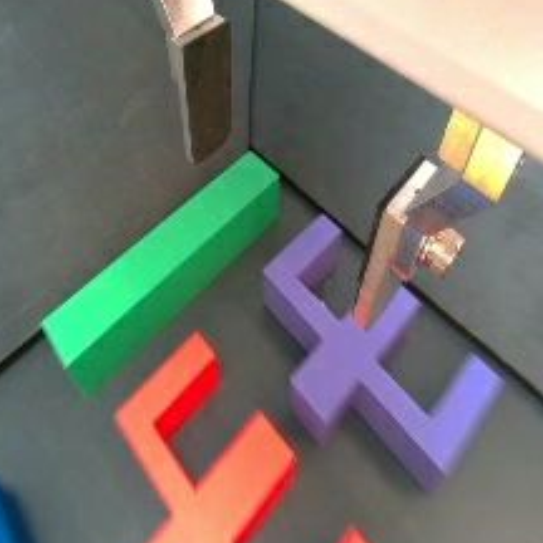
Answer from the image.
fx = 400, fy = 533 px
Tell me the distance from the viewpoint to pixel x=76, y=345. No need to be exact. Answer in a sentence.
Measured from the camera, pixel x=76, y=345 is 25 centimeters away.
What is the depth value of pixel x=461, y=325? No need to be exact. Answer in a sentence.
Relative to the camera, pixel x=461, y=325 sits at a depth of 31 centimeters.
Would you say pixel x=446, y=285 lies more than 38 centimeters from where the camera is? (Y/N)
N
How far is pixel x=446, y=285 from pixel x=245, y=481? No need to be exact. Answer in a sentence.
The 3D distance between pixel x=446, y=285 and pixel x=245, y=481 comes to 19 centimeters.
